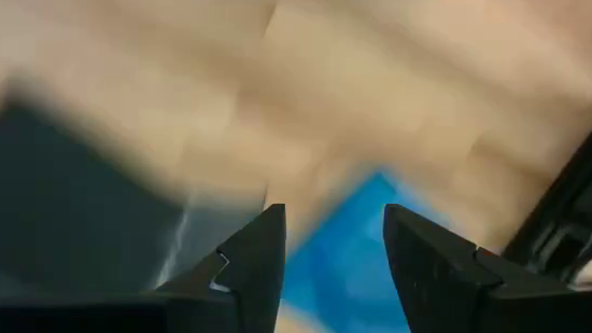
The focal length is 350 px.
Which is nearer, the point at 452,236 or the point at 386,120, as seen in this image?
the point at 452,236

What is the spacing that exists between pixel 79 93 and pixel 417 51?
0.226 metres

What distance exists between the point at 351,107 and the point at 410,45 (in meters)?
0.059

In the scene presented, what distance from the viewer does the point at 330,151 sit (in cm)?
26.6

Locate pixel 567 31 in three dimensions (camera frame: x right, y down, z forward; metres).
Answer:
(0.206, -0.102, 0.255)

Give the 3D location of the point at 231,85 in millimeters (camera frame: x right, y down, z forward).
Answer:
(-43, -54, 236)

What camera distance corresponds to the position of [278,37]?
22.8 centimetres

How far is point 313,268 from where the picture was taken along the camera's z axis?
1.003 feet

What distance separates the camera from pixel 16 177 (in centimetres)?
24.0

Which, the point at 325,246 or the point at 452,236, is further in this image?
the point at 325,246

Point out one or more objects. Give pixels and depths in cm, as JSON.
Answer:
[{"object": "dark grey case", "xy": [64, 208], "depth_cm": 25.3}]

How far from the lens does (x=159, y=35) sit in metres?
0.218

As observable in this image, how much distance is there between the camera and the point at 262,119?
0.249m

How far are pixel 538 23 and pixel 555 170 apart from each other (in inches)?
5.37

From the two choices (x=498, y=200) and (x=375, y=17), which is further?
(x=498, y=200)

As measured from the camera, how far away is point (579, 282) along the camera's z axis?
35.7 cm

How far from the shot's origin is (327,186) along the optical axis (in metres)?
0.278

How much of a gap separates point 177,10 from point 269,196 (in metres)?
0.142
